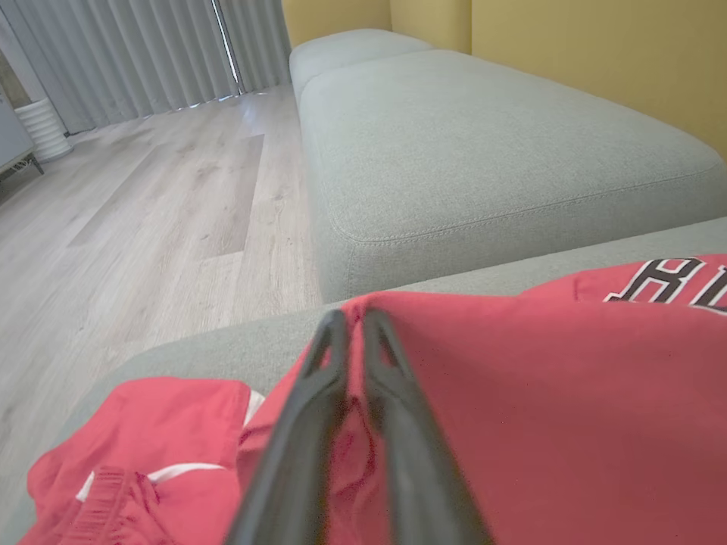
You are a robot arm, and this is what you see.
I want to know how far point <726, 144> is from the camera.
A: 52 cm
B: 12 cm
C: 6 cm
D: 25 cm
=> A
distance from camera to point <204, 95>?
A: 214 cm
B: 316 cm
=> B
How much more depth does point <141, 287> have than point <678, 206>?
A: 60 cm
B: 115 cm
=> A
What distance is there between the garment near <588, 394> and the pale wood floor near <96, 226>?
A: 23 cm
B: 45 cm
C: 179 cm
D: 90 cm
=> C
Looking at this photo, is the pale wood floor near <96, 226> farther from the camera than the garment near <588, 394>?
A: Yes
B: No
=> A
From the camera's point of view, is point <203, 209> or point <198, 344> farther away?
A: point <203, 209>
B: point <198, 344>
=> A
